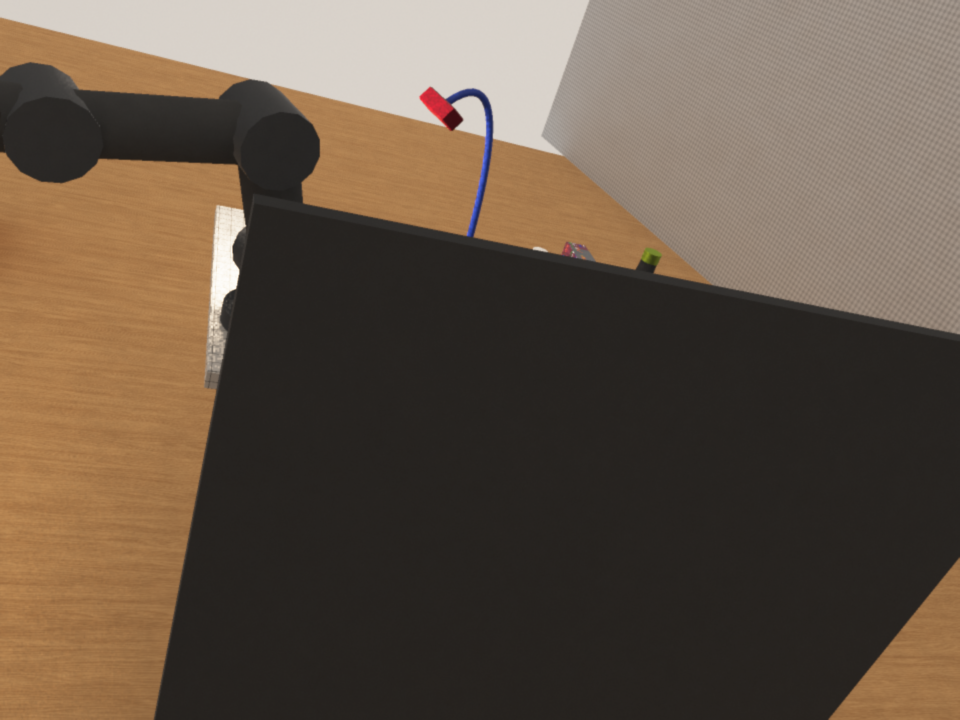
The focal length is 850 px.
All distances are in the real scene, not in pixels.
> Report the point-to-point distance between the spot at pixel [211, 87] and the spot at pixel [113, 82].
around 2 feet
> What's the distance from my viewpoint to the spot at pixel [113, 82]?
around 15 feet
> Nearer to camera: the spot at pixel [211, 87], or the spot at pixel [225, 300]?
the spot at pixel [225, 300]
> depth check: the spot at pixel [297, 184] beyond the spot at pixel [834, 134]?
nope
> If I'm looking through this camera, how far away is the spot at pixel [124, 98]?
around 3 feet
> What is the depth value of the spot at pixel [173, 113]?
around 3 feet
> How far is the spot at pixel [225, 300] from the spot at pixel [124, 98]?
around 1 foot
